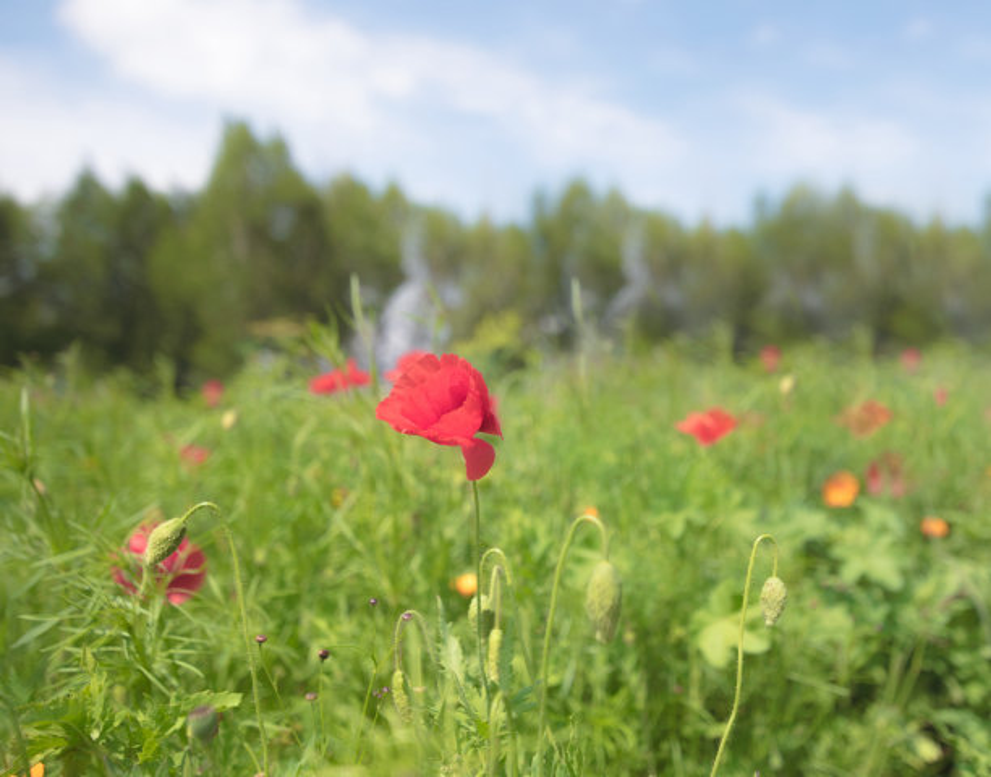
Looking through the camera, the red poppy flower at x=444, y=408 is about 403mm away.
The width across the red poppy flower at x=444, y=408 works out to 52mm.
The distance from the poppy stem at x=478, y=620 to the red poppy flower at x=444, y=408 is 93mm.
